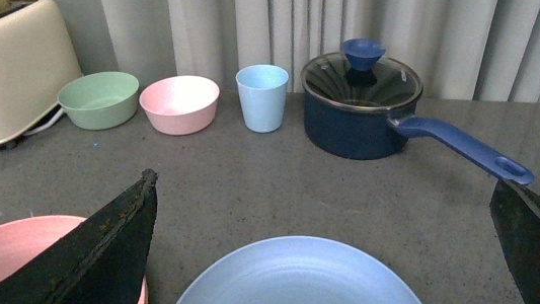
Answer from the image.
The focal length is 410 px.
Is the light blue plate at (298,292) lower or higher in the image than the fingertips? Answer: Lower
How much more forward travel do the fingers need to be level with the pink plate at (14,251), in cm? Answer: ~18.6 centimetres
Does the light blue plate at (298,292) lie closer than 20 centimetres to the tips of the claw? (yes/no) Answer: No
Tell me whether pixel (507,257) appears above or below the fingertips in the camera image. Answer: Below
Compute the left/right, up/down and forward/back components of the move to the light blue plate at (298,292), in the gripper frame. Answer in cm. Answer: Right 0.1 centimetres, then down 26.9 centimetres, then forward 15.5 centimetres
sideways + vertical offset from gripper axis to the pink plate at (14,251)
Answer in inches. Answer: Left 10.8 inches, then down 10.0 inches
